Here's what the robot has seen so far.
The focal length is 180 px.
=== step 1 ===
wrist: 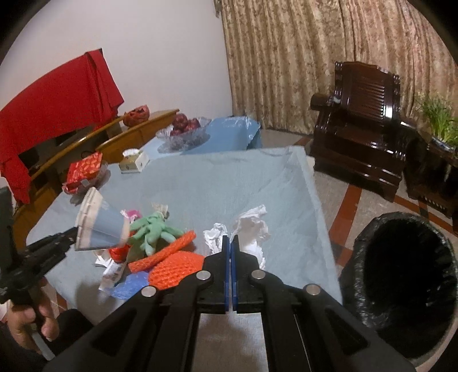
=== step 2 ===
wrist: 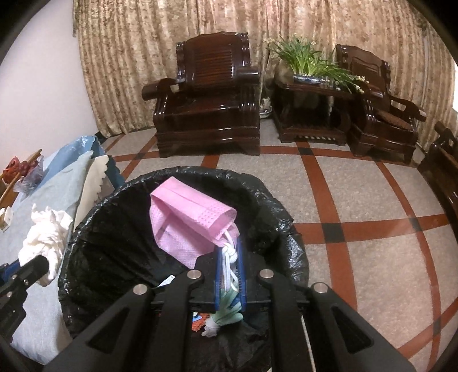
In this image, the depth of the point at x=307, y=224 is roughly 0.78 m.
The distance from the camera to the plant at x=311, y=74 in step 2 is 1.02 m.
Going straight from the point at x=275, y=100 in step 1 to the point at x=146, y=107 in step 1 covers 1.59 m.
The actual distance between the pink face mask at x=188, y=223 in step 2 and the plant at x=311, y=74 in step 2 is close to 1.48 m.
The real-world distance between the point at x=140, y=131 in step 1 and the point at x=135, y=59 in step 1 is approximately 0.92 m.
